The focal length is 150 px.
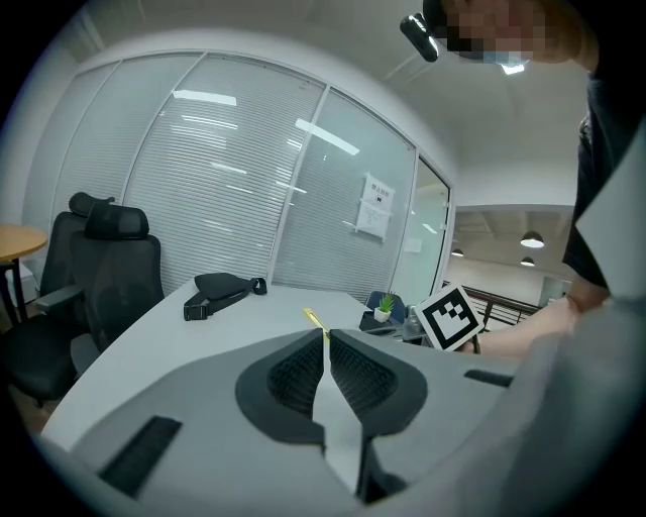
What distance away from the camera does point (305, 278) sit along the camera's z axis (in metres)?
1.013

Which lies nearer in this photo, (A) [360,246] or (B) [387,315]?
(B) [387,315]

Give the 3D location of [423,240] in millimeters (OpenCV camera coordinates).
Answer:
(1127, -184, 1554)

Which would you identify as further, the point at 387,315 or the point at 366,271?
the point at 366,271

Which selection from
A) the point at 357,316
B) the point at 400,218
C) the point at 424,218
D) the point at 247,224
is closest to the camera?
the point at 357,316

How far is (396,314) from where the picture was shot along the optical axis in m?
1.047

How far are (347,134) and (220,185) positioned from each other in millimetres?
964

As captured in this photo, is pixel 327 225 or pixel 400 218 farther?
pixel 400 218

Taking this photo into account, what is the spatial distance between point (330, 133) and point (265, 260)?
0.994 metres

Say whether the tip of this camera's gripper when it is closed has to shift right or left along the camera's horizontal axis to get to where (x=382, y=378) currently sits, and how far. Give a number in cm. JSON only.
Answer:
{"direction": "right", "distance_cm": 2.1}

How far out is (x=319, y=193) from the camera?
0.964 metres

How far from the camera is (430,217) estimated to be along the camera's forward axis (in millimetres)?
1570

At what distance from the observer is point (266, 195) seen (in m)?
0.836

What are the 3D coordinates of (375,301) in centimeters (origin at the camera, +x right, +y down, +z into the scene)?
(37.3, 32.3, 104.8)

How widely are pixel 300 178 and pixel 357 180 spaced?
44.0cm

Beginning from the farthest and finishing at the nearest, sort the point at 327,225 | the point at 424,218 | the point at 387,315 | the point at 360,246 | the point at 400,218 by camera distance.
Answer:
the point at 424,218 > the point at 400,218 > the point at 360,246 > the point at 327,225 > the point at 387,315

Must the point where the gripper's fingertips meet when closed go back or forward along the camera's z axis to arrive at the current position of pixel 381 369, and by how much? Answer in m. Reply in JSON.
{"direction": "back", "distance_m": 0.047}

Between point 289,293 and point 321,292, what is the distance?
0.253 m

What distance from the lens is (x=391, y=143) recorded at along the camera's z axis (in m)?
1.142

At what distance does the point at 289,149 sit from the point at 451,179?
2175mm

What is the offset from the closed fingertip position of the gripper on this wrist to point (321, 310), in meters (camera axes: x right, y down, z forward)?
(-0.023, 0.209, 0.611)

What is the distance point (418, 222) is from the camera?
1464 mm

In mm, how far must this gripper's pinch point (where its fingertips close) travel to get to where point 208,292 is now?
576

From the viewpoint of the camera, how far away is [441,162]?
4.852ft

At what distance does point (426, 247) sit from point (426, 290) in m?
0.568

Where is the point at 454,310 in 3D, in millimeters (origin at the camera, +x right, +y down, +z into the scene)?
(146, 60, 135)

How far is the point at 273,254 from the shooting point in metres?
0.891
